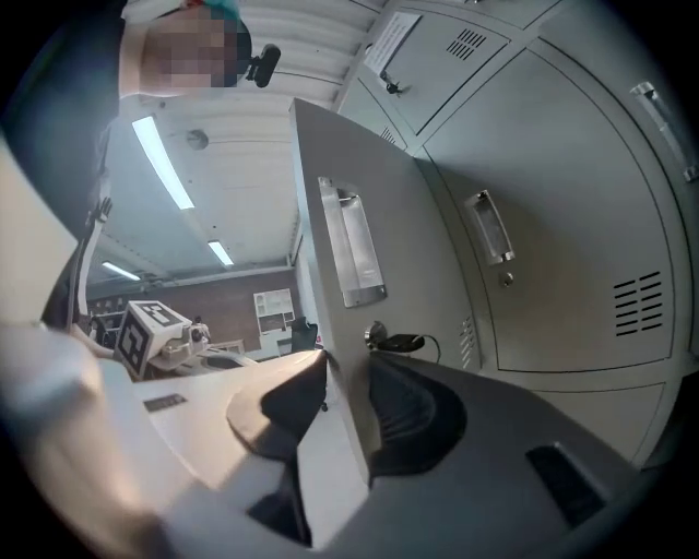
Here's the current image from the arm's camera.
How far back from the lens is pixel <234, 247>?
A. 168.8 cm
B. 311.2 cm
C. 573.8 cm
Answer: B. 311.2 cm
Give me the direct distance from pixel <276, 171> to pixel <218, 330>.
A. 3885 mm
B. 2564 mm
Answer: A. 3885 mm
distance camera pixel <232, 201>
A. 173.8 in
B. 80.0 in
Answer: B. 80.0 in
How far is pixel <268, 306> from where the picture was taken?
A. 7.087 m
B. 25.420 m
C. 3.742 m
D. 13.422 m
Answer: C. 3.742 m
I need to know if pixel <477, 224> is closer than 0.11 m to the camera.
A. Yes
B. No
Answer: B. No
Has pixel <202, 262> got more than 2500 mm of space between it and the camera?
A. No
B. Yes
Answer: B. Yes
